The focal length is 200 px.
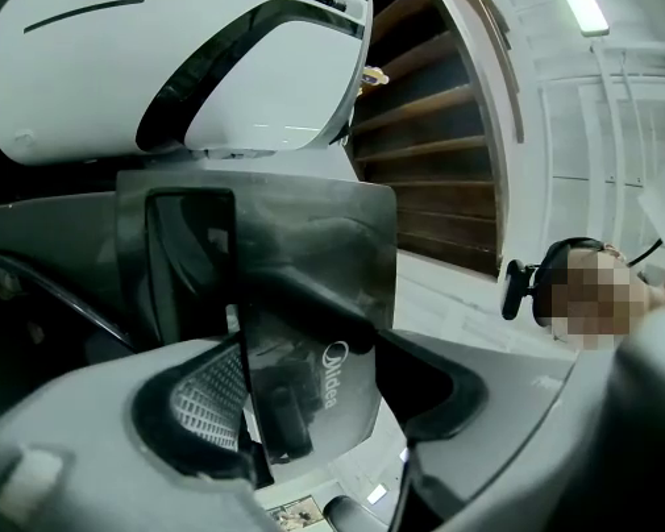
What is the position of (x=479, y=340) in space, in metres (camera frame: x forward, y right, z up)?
(1.637, 1.362, -0.718)

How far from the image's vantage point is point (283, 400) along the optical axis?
9.4 cm

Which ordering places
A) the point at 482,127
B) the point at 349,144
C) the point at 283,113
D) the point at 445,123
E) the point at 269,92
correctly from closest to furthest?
the point at 269,92, the point at 283,113, the point at 482,127, the point at 445,123, the point at 349,144

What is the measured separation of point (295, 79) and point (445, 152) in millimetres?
1283

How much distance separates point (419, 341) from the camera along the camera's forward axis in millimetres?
88

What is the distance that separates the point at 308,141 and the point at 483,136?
101.7 centimetres

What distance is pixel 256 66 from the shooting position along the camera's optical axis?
226 mm

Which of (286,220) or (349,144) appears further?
(349,144)

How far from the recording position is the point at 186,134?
27.9 centimetres

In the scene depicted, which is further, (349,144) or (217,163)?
(349,144)

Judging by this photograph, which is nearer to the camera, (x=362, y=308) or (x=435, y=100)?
(x=362, y=308)

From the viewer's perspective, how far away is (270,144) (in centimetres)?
42.6

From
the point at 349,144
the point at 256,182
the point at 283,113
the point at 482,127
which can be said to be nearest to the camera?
the point at 256,182

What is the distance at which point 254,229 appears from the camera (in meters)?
0.070

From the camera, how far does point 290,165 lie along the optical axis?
150.2 centimetres

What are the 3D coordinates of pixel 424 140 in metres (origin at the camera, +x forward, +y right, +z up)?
(1.100, 0.627, 0.798)

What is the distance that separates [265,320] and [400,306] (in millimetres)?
2546

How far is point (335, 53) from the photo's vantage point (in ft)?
0.868

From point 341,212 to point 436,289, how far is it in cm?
189.8

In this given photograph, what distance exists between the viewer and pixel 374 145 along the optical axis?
1472 mm

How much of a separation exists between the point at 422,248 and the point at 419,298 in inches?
22.74

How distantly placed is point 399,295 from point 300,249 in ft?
8.256

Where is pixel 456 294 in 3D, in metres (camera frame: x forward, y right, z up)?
(1.570, 1.033, -0.257)
